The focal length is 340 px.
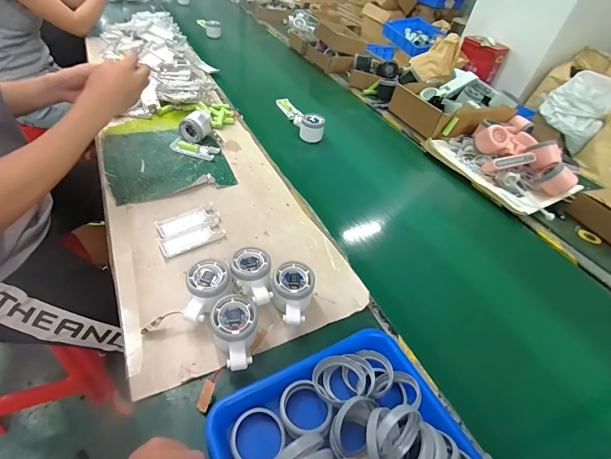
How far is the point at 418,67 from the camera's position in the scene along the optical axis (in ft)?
8.29

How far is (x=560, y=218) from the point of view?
71.8 centimetres

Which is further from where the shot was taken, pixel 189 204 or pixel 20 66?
pixel 20 66

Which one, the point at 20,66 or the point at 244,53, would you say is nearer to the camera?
the point at 20,66

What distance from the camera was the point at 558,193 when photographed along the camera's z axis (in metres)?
0.75

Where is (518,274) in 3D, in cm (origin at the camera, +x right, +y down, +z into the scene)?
(41.5, 8.5, 71.8)

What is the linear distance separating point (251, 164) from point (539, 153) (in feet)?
2.06

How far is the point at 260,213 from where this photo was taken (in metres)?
0.60

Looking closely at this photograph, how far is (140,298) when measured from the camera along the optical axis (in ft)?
1.52

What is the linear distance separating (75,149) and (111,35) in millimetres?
771

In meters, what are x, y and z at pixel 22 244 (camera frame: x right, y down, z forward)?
(-0.544, 0.029, 0.601)

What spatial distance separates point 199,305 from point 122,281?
14.0 cm

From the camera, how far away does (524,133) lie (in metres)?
0.86

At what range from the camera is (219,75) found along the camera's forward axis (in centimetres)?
175.1

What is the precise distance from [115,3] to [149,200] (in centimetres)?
138.4

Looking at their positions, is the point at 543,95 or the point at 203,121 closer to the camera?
the point at 203,121

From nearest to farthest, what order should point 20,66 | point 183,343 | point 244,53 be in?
point 183,343, point 20,66, point 244,53

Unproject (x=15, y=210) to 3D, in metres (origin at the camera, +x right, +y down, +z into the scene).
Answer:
(-0.414, -0.028, 0.443)

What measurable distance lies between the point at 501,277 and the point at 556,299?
9.4 centimetres

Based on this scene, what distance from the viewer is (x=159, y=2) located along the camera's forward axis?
1.47 meters

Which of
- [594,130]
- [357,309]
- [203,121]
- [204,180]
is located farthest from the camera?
[594,130]

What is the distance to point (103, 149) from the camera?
64.7 cm

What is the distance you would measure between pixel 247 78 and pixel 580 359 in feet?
5.58
